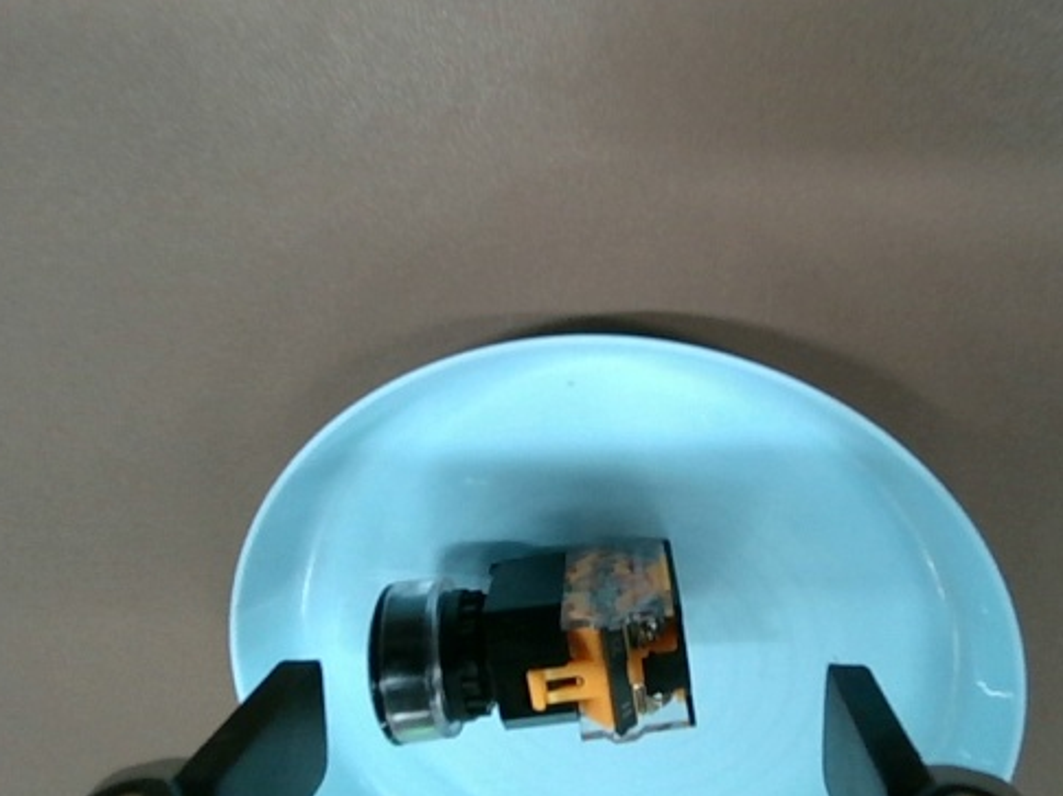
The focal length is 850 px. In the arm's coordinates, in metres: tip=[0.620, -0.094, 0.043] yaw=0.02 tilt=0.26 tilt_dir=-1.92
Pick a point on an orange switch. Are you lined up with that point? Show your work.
Orange switch: at (555, 650)
Going straight down, the gripper lands at: (579, 684)
Gap right in the image ≈ -0.005 m
Gap up in the image ≈ 0.007 m
Image right, in the arm's axes = (cos(yaw), sin(yaw)) = (cos(0.02), sin(0.02)) = (1.000, 0.020)
Image up, in the arm's axes = (-sin(yaw), cos(yaw)) = (-0.020, 1.000)
Move = gap right × image right + gap up × image up = -0.005 × (1.000, 0.020) + 0.007 × (-0.020, 1.000) = (-0.005, 0.007) m
Goal = tip + move = (0.620, -0.094) + (-0.005, 0.007) = (0.615, -0.087) m
Distance to move = √((-0.005)² + 0.007²) = 0.009 m
Lined up (within 0.02 m)? 0.009 < 0.02, so yes
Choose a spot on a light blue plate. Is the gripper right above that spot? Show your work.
Light blue plate: at (796, 490)
Going straight down, the gripper lands at: (579, 684)
Gap right in the image ≈ 0.045 m
Gap up in the image ≈ 0.030 m
Image right, in the arm's axes = (cos(yaw), sin(yaw)) = (cos(0.02), sin(0.02)) = (1.000, 0.020)
Image up, in the arm's axes = (-sin(yaw), cos(yaw)) = (-0.020, 1.000)
Move = gap right × image right + gap up × image up = 0.045 × (1.000, 0.020) + 0.030 × (-0.020, 1.000) = (0.044, 0.031) m
Goal = tip + move = (0.620, -0.094) + (0.044, 0.031) = (0.664, -0.063) m
Distance to move = √(0.044² + 0.031²) = 0.054 m
Lined up (within 0.02 m)? 0.054 ≥ 0.02, so no
